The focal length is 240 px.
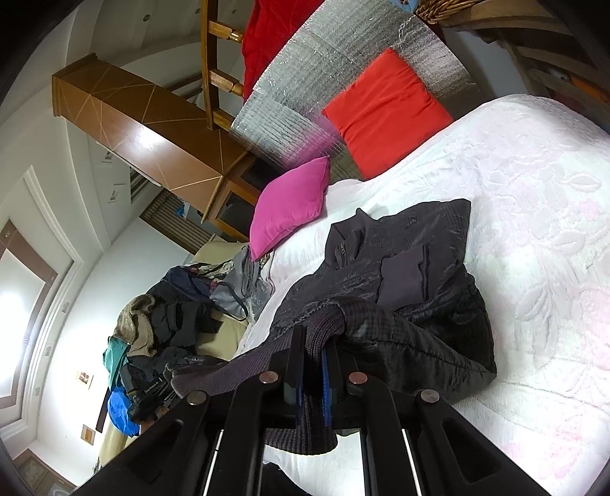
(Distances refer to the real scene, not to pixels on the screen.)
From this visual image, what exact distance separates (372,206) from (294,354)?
0.574 metres

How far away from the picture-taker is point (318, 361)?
0.101m

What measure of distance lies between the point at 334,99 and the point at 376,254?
0.696 meters

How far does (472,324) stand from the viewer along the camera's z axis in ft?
0.684

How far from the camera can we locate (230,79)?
0.815 metres

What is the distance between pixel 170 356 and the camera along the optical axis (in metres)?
0.722

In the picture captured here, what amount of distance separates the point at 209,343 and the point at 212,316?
12.1 centimetres

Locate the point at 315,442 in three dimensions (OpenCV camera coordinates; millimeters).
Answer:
(3, 84, 89)

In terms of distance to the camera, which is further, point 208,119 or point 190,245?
point 190,245

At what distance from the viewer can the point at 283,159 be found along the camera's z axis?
1075mm

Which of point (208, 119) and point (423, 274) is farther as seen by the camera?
point (208, 119)

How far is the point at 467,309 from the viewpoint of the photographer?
0.721ft

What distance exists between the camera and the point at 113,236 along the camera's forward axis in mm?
3095

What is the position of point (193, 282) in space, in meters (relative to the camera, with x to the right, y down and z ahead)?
(-0.540, 0.072, 1.003)

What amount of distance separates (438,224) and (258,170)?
1010 mm

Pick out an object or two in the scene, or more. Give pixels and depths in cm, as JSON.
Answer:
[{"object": "jacket", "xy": [404, 260], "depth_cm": 32.8}]

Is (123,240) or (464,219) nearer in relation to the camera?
(464,219)

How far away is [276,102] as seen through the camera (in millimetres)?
816
